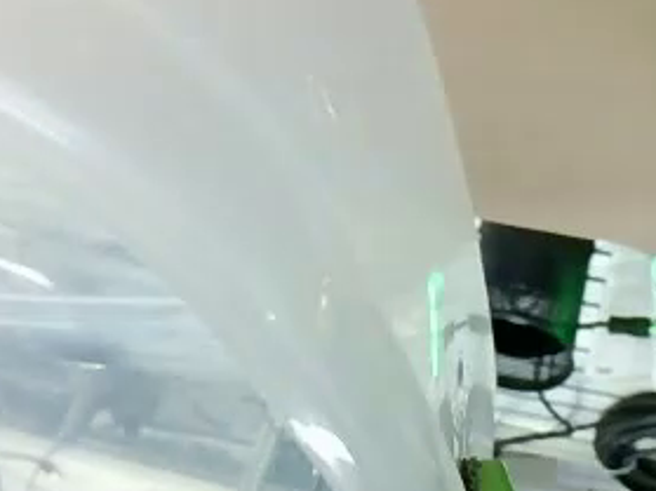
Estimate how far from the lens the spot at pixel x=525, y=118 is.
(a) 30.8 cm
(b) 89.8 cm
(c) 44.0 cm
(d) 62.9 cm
(a)
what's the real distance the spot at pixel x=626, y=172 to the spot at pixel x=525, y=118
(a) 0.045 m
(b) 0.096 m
(a)
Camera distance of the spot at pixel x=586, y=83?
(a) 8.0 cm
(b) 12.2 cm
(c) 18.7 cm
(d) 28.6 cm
(d)
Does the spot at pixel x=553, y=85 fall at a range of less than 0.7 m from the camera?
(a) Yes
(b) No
(a)
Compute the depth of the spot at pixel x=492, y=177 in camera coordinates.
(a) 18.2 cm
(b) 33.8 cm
(b)
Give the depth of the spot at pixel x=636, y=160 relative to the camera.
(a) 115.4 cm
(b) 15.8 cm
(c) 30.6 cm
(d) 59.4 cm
(c)
